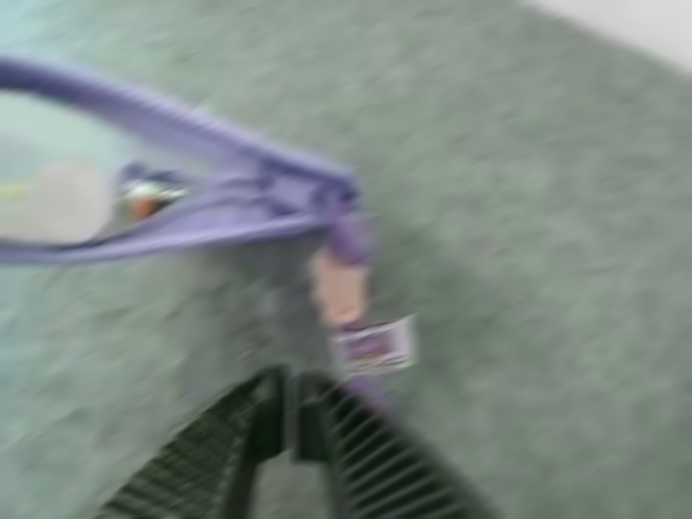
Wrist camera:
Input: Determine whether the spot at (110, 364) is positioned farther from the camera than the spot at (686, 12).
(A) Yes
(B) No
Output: (B)
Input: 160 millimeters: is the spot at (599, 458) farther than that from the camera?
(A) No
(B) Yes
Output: (B)
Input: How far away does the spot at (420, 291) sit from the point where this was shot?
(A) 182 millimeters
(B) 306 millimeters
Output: (B)
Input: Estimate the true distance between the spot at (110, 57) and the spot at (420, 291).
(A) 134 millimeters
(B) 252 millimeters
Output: (B)
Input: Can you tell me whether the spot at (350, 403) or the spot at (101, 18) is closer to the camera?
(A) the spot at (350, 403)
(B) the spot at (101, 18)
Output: (A)
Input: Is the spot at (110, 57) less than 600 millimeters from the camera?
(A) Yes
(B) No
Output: (A)
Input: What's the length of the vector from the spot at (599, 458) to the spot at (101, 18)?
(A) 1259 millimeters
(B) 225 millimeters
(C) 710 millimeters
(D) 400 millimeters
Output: (D)
